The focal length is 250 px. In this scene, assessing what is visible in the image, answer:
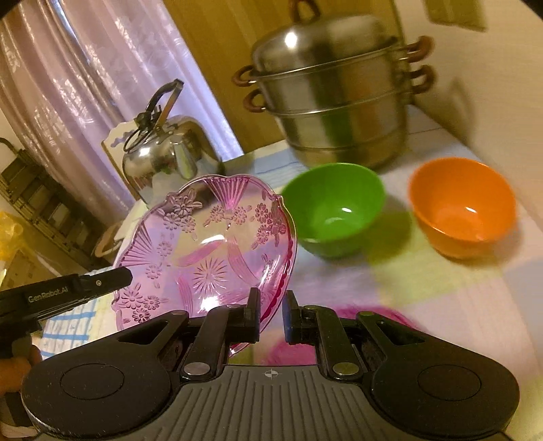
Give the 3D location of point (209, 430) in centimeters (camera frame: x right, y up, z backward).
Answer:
(-1.2, -3.7, -3.7)

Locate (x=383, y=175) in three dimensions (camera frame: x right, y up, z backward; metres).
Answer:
(0.199, 0.105, -0.410)

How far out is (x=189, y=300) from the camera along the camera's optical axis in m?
0.20

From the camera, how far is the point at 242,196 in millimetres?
202

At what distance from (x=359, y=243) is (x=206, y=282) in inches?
7.45

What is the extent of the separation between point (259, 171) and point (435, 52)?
0.49 metres

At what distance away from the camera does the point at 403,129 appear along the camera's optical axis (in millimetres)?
381

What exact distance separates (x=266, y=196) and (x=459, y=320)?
0.821 feet

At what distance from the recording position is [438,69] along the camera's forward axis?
35.9cm

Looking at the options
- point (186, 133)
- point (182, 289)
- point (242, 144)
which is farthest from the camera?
point (242, 144)

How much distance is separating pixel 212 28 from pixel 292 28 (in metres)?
0.26

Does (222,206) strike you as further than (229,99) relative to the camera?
No

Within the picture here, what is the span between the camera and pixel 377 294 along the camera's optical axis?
0.28 m

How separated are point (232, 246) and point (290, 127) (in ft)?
0.98

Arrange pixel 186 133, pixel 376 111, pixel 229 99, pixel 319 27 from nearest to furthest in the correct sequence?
pixel 319 27, pixel 376 111, pixel 186 133, pixel 229 99

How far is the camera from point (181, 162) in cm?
45.7

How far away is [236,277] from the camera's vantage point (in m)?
0.19

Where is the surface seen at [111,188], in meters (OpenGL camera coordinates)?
(-1.236, 0.361, -1.664)

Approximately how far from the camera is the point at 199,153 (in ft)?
1.67

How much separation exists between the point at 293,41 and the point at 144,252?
340 millimetres

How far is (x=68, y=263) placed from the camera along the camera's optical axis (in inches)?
61.62

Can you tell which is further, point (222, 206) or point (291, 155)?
point (291, 155)

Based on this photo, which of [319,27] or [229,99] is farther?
[229,99]
